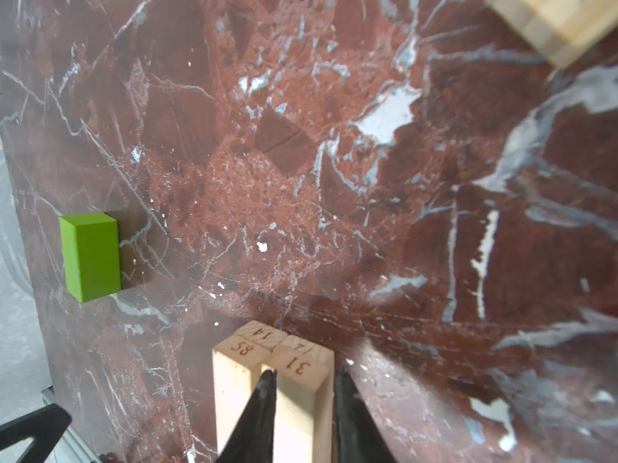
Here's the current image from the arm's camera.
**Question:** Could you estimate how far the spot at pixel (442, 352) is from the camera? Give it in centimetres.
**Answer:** approximately 9.4 cm

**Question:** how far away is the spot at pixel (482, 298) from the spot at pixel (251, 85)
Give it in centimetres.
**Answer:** approximately 12.3 cm

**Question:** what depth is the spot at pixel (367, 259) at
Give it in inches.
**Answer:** approximately 4.1 in

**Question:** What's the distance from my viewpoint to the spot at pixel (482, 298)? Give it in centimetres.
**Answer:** approximately 8.6 cm

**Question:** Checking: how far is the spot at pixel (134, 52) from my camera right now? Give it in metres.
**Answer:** approximately 0.165 m

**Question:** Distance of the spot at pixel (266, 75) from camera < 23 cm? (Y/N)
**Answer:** Y

